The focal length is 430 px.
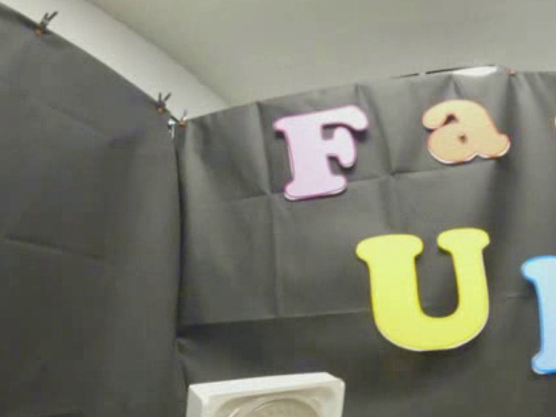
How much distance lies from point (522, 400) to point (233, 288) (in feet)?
2.86

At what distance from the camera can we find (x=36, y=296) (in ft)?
2.47

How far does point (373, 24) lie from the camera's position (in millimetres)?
2586

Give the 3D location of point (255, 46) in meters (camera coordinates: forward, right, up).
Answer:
(2.884, -0.086, 1.349)

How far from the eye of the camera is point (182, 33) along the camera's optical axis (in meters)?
2.72

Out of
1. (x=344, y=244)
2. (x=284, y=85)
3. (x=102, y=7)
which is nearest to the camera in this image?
(x=344, y=244)

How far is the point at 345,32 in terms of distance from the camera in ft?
8.84

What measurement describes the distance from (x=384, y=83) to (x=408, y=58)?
177.3cm

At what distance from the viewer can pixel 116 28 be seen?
7.985 ft

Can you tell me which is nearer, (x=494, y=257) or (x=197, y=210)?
(x=494, y=257)

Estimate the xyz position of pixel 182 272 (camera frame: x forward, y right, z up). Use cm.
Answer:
(125.8, -29.2, -22.2)

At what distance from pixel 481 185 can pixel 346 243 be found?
44.2 centimetres

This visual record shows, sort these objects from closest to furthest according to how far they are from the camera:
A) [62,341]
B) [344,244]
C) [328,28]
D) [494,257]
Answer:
1. [62,341]
2. [494,257]
3. [344,244]
4. [328,28]

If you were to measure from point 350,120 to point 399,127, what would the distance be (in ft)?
0.52

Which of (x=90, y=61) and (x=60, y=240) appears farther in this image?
(x=90, y=61)

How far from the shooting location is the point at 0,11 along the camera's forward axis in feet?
2.78

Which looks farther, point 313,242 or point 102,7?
point 102,7

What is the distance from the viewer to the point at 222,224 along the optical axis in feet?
4.28

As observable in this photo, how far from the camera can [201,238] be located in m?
1.30

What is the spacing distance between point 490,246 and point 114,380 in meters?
1.04

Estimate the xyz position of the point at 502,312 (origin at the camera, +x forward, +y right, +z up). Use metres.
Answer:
(0.928, 0.578, -0.243)

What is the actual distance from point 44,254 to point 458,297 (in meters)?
0.99

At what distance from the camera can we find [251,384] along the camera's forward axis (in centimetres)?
47.7
